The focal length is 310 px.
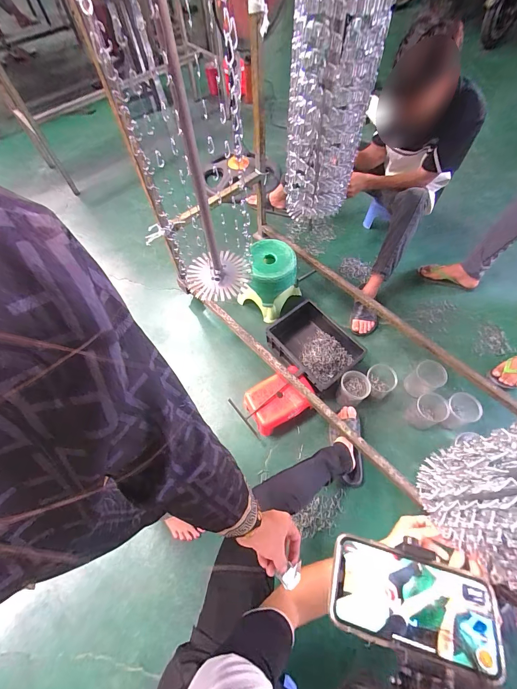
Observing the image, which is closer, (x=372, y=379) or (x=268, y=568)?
(x=268, y=568)

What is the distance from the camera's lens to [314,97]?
3.001ft

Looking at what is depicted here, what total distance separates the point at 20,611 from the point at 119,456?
1.273 m

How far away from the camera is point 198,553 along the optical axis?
3.335ft

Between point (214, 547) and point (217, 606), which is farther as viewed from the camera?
point (214, 547)

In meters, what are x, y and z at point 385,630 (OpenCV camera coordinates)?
(0.116, 0.261, 0.279)

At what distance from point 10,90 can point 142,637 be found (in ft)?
7.563

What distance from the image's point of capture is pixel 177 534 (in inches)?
40.51

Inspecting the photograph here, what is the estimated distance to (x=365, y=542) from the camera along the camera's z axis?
0.323 m

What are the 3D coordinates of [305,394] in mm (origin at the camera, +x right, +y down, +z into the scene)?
(166, 175, 1076)

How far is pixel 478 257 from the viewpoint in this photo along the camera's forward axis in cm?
143.4

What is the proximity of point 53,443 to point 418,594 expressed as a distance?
34.9 cm

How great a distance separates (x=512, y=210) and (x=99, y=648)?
220.0cm

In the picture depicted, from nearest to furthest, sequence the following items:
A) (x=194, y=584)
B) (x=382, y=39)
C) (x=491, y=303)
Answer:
1. (x=382, y=39)
2. (x=194, y=584)
3. (x=491, y=303)

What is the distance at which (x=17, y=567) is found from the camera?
0.766ft

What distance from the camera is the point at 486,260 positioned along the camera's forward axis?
1.426 metres

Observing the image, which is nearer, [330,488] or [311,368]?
[330,488]

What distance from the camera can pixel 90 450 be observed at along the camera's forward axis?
0.610 ft

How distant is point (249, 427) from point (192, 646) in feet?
2.048

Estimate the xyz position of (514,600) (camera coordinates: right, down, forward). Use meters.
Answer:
(0.686, 0.687, 0.818)

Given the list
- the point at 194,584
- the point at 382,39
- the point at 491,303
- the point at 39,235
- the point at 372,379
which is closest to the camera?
the point at 39,235

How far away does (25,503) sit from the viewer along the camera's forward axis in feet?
0.686

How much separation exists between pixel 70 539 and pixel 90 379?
171 millimetres
